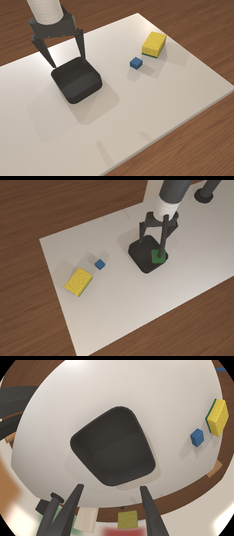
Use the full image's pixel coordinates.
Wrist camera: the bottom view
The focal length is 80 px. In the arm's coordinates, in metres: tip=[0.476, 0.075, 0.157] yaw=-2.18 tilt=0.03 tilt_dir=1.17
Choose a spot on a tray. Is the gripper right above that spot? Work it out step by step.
Tray: at (114, 448)
Going straight down, the gripper lands at: (115, 452)
Gap right in the image ≈ -0.002 m
Gap up in the image ≈ 0.012 m
Image right, in the arm's axes = (cos(yaw), sin(yaw)) = (cos(-2.18), sin(-2.18)) = (-0.572, -0.820)
Image up, in the arm's axes = (-sin(yaw), cos(yaw)) = (0.820, -0.572)
Move = gap right × image right + gap up × image up = -0.002 × (-0.572, -0.820) + 0.012 × (0.820, -0.572) = (0.011, -0.005) m
Goal = tip + move = (0.476, 0.075) + (0.011, -0.005) = (0.487, 0.070) m
Length of the move = √(0.011² + (-0.005)²) = 0.012 m
Lined up (within 0.02 m)? 0.012 < 0.02, so yes
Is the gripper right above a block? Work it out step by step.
Block: at (197, 437)
Going straight down, the gripper lands at: (115, 452)
Gap right in the image ≈ 0.181 m
Gap up in the image ≈ 0.051 m
Image right, in the arm's axes = (cos(yaw), sin(yaw)) = (cos(-2.18), sin(-2.18)) = (-0.572, -0.820)
Image up, in the arm's axes = (-sin(yaw), cos(yaw)) = (0.820, -0.572)
Move = gap right × image right + gap up × image up = 0.181 × (-0.572, -0.820) + 0.051 × (0.820, -0.572) = (-0.062, -0.178) m
Goal = tip + move = (0.476, 0.075) + (-0.062, -0.178) = (0.414, -0.103) m
Length of the move = √((-0.062)² + (-0.178)²) = 0.188 m
Lined up (within 0.02 m)? 0.188 ≥ 0.02, so no
